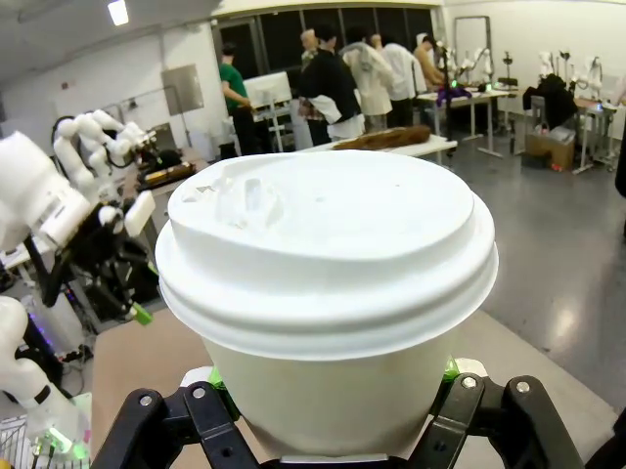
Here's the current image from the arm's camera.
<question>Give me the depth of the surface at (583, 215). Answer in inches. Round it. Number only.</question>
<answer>104</answer>
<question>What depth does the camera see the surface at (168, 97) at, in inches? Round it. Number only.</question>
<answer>203</answer>
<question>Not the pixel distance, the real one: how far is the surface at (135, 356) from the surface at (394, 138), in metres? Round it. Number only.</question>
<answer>1.71</answer>
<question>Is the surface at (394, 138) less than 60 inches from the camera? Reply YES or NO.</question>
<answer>NO</answer>
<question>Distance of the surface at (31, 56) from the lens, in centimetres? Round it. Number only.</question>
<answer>339</answer>
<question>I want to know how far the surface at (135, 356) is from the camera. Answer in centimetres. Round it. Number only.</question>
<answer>77</answer>
